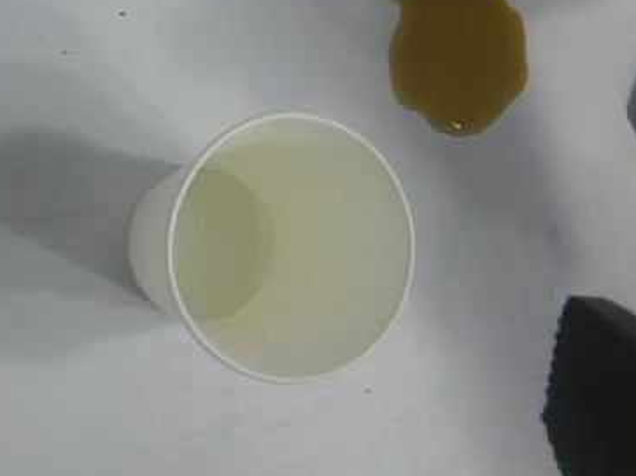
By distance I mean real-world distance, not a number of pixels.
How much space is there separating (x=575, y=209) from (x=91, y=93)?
204 mm

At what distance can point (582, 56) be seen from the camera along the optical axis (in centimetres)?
37.4

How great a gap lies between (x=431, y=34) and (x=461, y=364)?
0.421ft

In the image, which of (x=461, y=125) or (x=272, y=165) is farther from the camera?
(x=461, y=125)

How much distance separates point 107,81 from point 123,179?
3.3 cm

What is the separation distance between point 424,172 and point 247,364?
12.8 centimetres

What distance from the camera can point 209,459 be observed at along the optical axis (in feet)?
1.00

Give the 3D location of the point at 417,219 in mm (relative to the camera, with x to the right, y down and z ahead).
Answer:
(37, -7, 341)

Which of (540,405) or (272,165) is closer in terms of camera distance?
(272,165)

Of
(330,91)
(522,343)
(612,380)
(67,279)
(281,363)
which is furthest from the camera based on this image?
(522,343)

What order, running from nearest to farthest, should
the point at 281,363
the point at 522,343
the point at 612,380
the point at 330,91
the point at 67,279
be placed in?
the point at 612,380 → the point at 281,363 → the point at 67,279 → the point at 330,91 → the point at 522,343

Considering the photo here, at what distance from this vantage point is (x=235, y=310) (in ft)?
1.01

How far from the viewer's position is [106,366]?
0.946ft

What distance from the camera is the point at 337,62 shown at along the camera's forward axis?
0.33 m

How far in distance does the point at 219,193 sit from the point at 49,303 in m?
0.07

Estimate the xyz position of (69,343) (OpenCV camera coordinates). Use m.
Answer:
(-0.081, 0.034, 0.283)

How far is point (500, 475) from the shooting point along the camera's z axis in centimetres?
35.9

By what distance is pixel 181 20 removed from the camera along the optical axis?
0.30 meters

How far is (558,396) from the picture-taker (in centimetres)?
12.4

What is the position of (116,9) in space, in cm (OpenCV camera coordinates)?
(-6.8, -7.7, 28.7)

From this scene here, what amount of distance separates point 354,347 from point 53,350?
0.10 meters

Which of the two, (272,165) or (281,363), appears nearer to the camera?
(281,363)

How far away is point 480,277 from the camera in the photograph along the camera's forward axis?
13.94 inches
